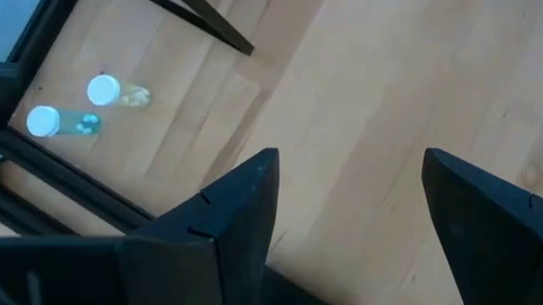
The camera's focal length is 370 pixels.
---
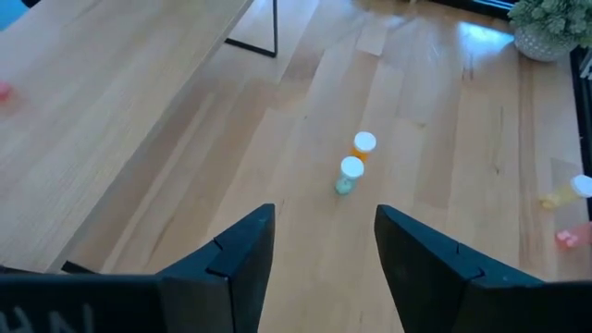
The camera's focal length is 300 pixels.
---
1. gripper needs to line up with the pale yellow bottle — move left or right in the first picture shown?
Left.
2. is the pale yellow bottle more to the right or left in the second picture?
Right.
